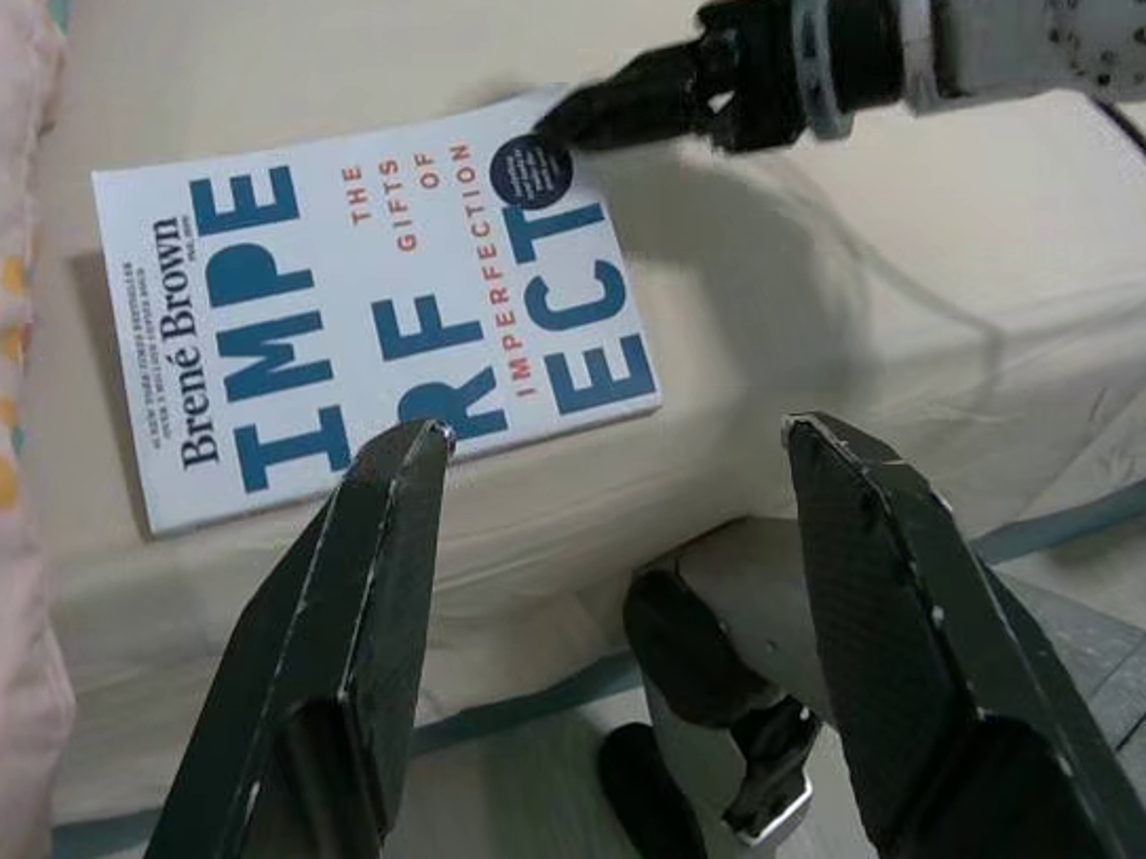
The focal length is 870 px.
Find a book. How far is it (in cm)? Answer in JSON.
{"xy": [317, 294], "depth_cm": 32.6}
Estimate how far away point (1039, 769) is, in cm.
6.5
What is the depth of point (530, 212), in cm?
35.4
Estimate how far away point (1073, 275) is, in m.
0.398
